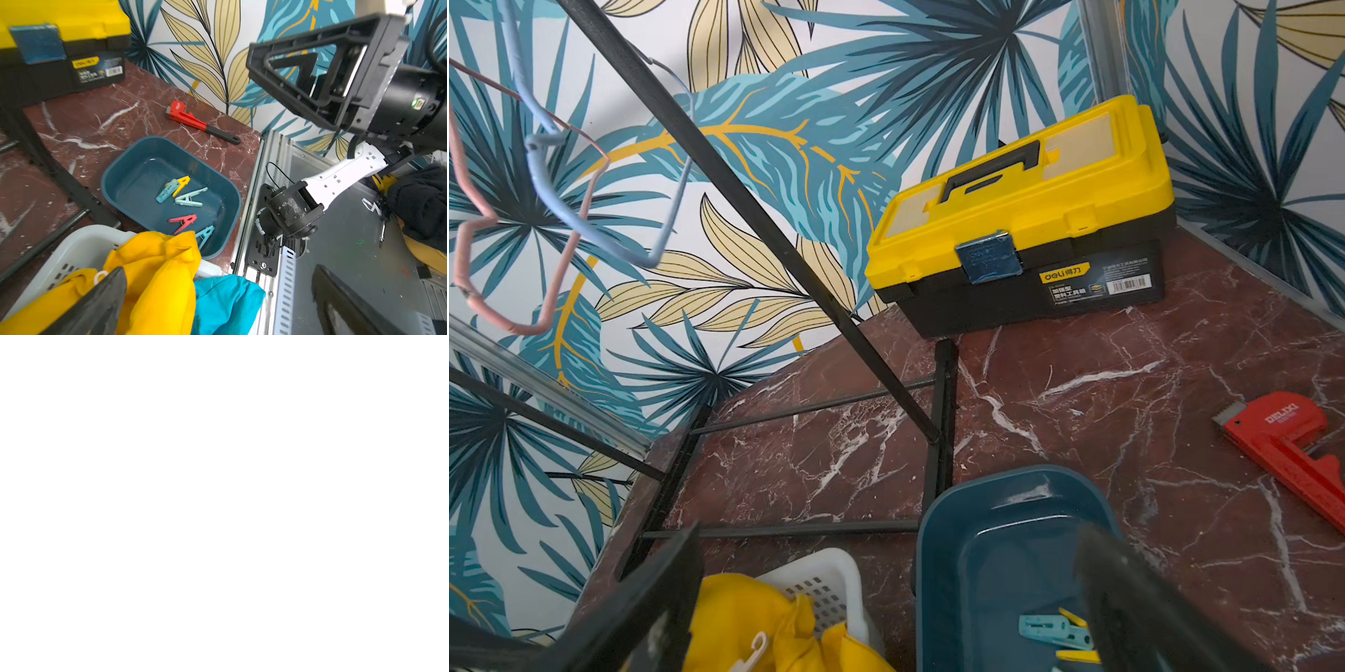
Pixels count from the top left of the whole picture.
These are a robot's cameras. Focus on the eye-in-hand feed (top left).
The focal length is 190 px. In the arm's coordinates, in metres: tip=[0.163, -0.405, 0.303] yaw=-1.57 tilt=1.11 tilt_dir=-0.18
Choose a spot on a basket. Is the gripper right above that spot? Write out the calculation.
Basket: at (79, 247)
Going straight down, the gripper lands at: (178, 291)
Gap right in the picture: about -0.121 m
Gap up in the picture: about 0.046 m
Picture right, in the arm's axes = (cos(yaw), sin(yaw)) = (cos(-1.57), sin(-1.57)) = (0.001, -1.000)
Picture up, in the arm's axes = (-sin(yaw), cos(yaw)) = (1.000, 0.001)
Move = gap right * picture right + gap up * picture up = -0.121 * (0.001, -1.000) + 0.046 * (1.000, 0.001) = (0.046, 0.121) m
Goal = tip + move = (0.163, -0.405) + (0.046, 0.121) = (0.209, -0.284) m
Length of the move = sqrt(0.046^2 + 0.121^2) = 0.129 m
Lined up (within 0.02 m)? 0.129 >= 0.02, so no
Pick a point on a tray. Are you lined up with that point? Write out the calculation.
Tray: at (140, 174)
Going straight down, the gripper lands at: (178, 291)
Gap right in the picture: about -0.084 m
Gap up in the picture: about 0.209 m
Picture right, in the arm's axes = (cos(yaw), sin(yaw)) = (cos(-1.57), sin(-1.57)) = (0.001, -1.000)
Picture up, in the arm's axes = (-sin(yaw), cos(yaw)) = (1.000, 0.001)
Move = gap right * picture right + gap up * picture up = -0.084 * (0.001, -1.000) + 0.209 * (1.000, 0.001) = (0.209, 0.084) m
Goal = tip + move = (0.163, -0.405) + (0.209, 0.084) = (0.372, -0.321) m
Length of the move = sqrt(0.209^2 + 0.084^2) = 0.225 m
Lined up (within 0.02 m)? 0.225 >= 0.02, so no
